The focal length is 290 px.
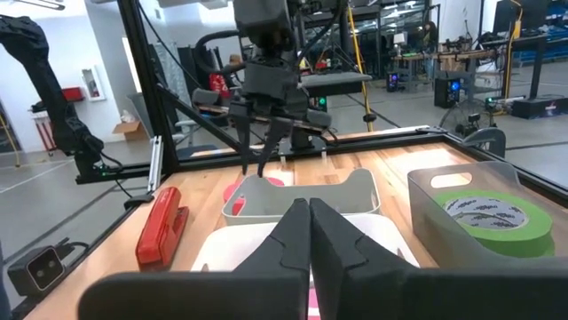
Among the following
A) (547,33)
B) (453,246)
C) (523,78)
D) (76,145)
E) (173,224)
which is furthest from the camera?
(523,78)

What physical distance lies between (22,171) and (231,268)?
5695 millimetres

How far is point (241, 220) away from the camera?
33.5 cm

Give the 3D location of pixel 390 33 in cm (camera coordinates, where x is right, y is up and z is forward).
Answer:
(182.5, 217.8, 485.4)

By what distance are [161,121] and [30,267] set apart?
17.74 inches

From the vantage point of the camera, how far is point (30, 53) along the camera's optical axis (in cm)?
63.0

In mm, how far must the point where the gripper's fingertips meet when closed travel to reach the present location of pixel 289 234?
36

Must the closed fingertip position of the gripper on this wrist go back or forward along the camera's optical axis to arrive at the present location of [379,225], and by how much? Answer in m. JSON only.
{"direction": "forward", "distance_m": 0.188}

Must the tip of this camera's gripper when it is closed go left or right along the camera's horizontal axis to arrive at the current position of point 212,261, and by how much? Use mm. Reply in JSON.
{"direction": "left", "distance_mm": 83}

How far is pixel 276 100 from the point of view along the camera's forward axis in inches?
14.01

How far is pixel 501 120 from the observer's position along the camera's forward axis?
3.585 m

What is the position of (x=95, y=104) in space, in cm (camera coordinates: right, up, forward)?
(-301.5, 92.3, 459.4)

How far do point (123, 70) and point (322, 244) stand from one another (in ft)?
18.406

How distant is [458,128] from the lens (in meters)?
2.483

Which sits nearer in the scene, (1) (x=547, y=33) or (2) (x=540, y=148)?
(2) (x=540, y=148)

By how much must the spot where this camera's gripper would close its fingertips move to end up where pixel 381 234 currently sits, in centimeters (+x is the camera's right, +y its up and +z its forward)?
(9.0, -5.6, 18.5)

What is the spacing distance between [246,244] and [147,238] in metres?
0.169

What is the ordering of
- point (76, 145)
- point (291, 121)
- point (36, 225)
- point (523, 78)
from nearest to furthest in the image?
1. point (291, 121)
2. point (76, 145)
3. point (36, 225)
4. point (523, 78)

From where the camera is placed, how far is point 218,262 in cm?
29.8

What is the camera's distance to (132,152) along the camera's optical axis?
12.440 feet

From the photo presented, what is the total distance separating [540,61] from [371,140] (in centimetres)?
409.8

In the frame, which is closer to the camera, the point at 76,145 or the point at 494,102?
the point at 76,145

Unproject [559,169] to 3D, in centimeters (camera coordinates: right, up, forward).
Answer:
(218.3, -5.9, 224.5)

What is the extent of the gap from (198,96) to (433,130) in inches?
25.91

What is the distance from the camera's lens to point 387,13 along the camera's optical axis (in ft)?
15.537

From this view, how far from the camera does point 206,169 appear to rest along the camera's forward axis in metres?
0.780

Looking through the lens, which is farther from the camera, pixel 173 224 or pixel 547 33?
pixel 547 33
